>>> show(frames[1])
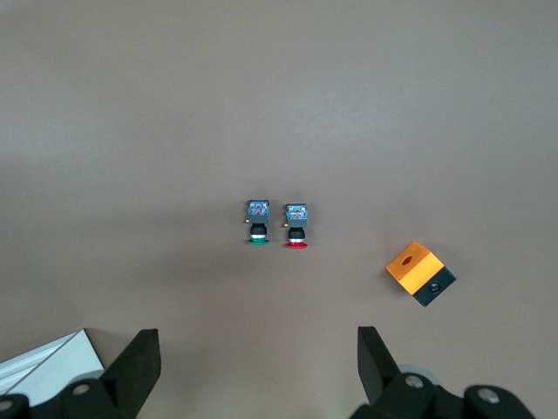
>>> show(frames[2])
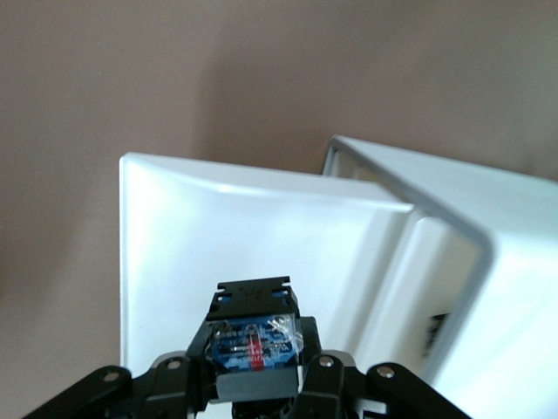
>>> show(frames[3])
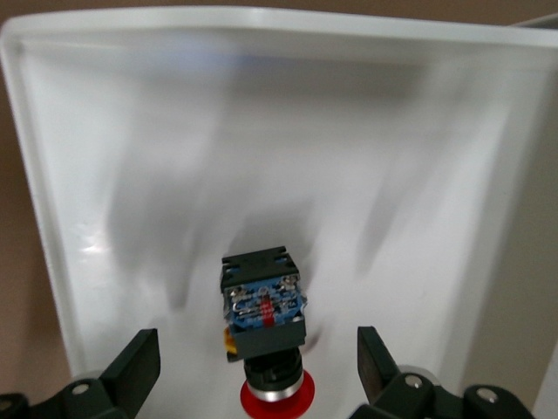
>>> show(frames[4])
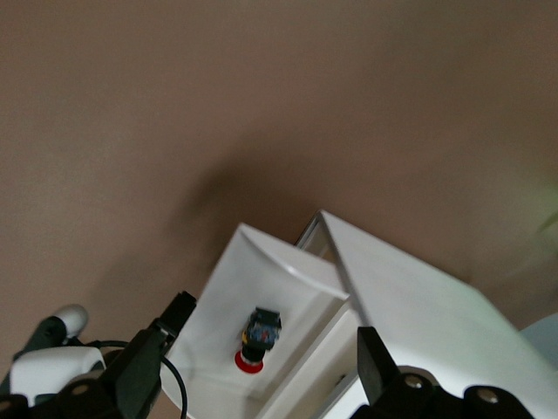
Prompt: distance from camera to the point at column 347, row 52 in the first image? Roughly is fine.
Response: 0.56 m

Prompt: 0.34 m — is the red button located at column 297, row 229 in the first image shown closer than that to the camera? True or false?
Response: False

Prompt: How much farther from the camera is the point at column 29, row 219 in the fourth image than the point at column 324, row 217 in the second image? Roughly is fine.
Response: 0.19 m

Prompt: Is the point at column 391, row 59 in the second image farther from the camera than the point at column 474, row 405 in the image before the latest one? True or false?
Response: True

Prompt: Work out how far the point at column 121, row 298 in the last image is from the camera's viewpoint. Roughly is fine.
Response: 0.59 m

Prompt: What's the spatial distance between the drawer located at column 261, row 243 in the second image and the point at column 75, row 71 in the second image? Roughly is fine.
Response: 0.27 m

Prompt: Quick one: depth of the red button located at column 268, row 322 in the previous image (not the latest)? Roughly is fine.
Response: 0.15 m

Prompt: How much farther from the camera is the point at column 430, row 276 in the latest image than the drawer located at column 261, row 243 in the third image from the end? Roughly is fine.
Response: 0.22 m

